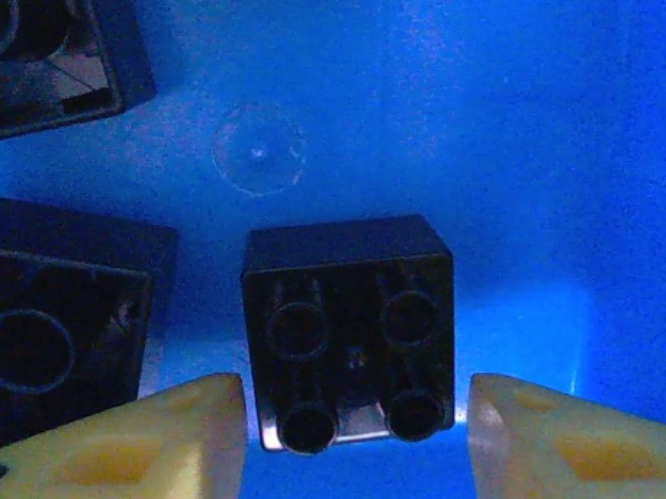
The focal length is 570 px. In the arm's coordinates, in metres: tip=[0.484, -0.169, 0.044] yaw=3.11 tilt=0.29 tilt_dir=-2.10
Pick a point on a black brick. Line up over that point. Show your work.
Black brick: at (348, 311)
Where the gripper would land: (356, 404)
Gap right in the image ≈ -0.002 m
Gap up in the image ≈ 0.017 m
Image right, in the arm's axes = (cos(yaw), sin(yaw)) = (cos(3.11), sin(3.11)) = (-1.000, 0.032)
Image up, in the arm's axes = (-sin(yaw), cos(yaw)) = (-0.032, -1.000)
Move = gap right · image right + gap up · image up = -0.002 · (-1.000, 0.032) + 0.017 · (-0.032, -1.000) = (0.001, -0.017) m
Goal = tip + move = (0.484, -0.169) + (0.001, -0.017) = (0.485, -0.186) m
Distance to move = √(0.001² + (-0.017)²) = 0.017 m
Lined up before moving (within 0.02 m)? 0.017 < 0.02, so yes
